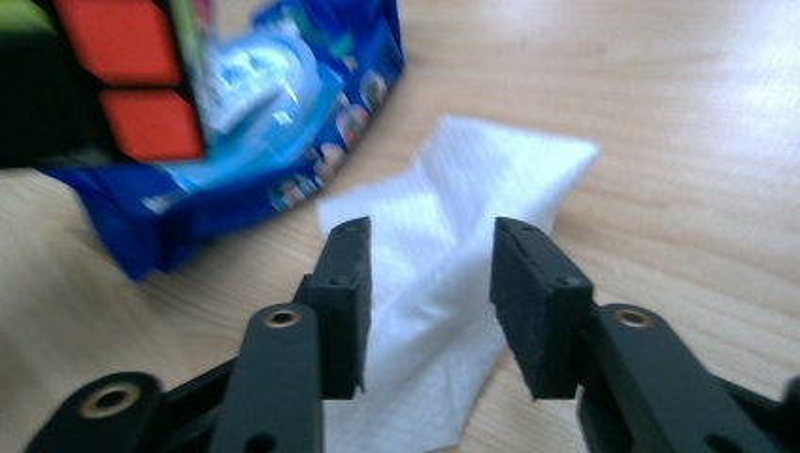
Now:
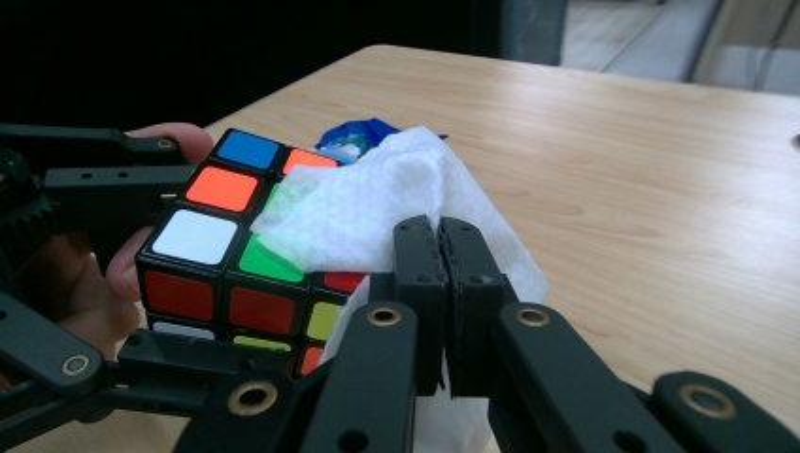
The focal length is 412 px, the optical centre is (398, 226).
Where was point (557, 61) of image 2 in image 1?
out of view
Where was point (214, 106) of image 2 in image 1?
hidden
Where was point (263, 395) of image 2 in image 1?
on the gripper
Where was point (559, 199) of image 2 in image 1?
[572, 39]
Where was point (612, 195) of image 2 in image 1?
[645, 19]
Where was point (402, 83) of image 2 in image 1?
out of view
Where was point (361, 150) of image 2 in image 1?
[301, 25]
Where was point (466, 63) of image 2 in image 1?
out of view
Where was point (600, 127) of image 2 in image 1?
out of view
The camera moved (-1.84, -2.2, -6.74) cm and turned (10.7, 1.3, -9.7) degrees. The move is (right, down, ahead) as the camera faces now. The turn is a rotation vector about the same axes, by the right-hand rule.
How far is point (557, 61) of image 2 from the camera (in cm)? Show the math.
Same point in image 1: out of view, so can't triangulate
Estimated depth ≈ 189.6 cm
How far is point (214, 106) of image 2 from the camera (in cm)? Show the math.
Same point in image 1: hidden, so can't triangulate
Estimated depth ≈ 105.8 cm
